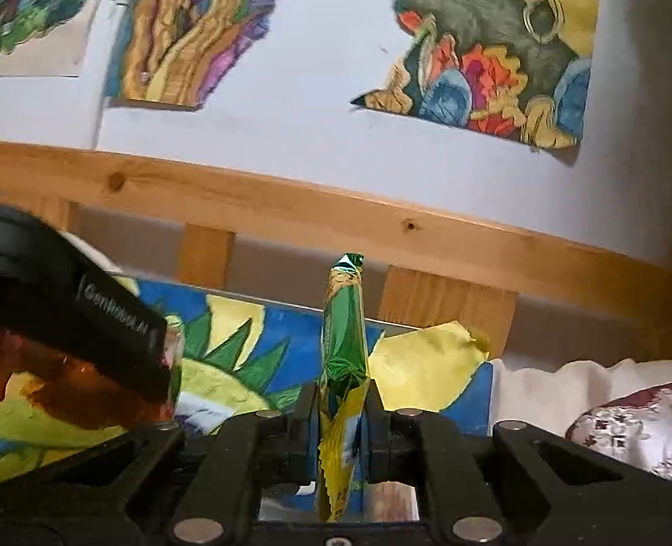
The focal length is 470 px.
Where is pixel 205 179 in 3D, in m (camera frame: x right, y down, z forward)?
(-0.116, -0.084, 0.409)

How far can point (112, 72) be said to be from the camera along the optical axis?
474mm

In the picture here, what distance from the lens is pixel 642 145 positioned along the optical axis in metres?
0.41

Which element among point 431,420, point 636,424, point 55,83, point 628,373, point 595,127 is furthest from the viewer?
point 55,83

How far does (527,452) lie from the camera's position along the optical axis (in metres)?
0.08

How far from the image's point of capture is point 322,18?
1.452 ft

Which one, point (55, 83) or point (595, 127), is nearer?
point (595, 127)

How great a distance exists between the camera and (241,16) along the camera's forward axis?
0.45 metres

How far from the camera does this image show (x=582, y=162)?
0.43 meters

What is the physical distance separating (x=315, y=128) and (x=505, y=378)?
0.30 m

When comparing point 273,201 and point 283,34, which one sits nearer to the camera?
point 273,201

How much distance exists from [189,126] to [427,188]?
25.6 centimetres

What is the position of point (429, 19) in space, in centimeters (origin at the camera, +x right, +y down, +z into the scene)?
(9.4, -25.8, 42.9)

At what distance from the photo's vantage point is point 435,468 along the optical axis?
73 mm

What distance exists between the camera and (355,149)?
18.03 inches

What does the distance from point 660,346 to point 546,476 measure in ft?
1.39

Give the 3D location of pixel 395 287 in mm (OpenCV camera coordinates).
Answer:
(50, 13, 401)

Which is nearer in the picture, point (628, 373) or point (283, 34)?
point (628, 373)

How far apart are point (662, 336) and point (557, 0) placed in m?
0.36

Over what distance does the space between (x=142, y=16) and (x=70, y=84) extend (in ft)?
0.40

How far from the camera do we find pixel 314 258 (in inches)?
16.44

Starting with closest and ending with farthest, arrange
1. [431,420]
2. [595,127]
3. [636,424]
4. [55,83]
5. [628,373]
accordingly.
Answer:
[431,420] < [636,424] < [628,373] < [595,127] < [55,83]

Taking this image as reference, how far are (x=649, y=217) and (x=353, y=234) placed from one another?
31.9 centimetres
